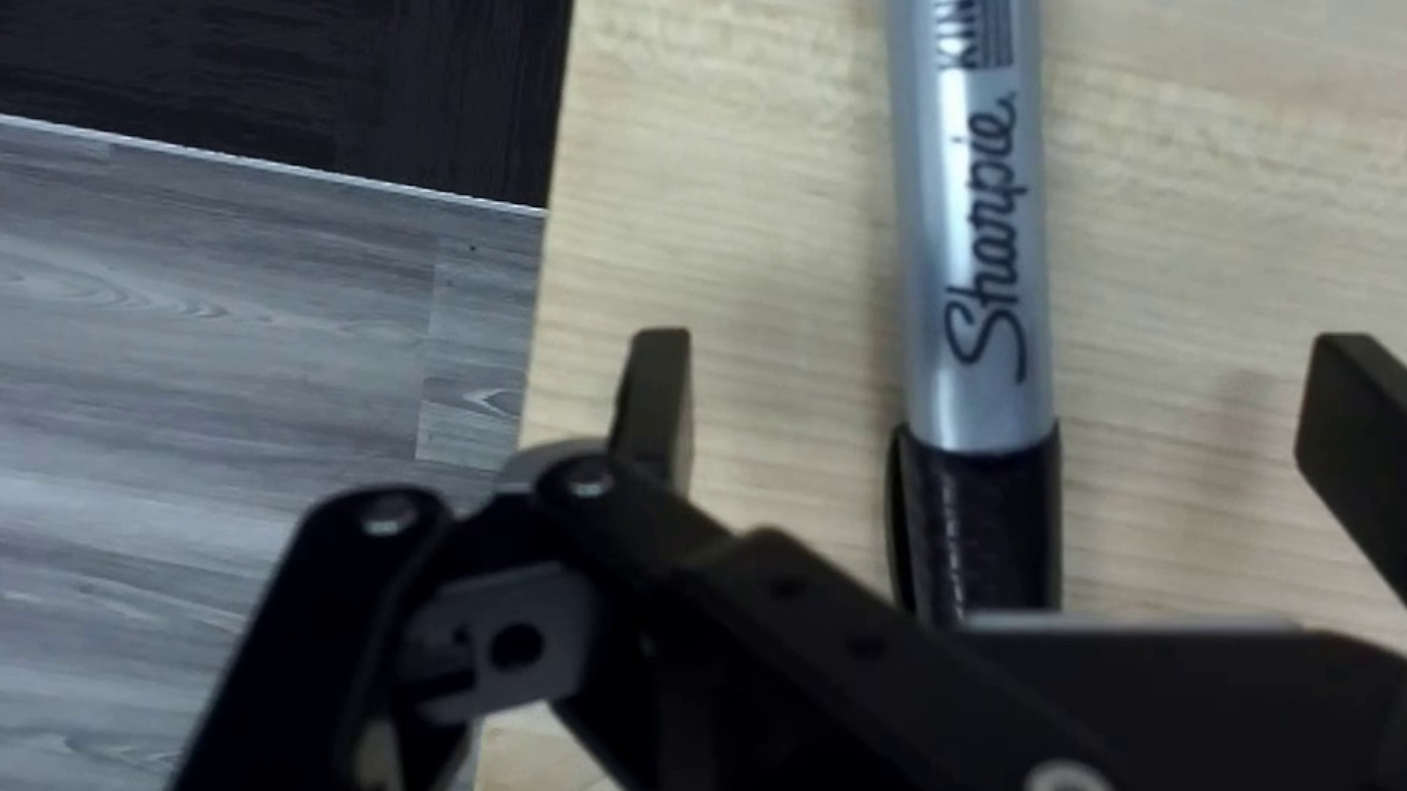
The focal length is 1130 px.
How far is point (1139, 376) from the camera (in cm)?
17.7
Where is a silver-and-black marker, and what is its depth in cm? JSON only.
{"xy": [971, 485], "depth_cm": 15.9}
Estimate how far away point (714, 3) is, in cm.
16.5
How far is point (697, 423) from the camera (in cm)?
18.0
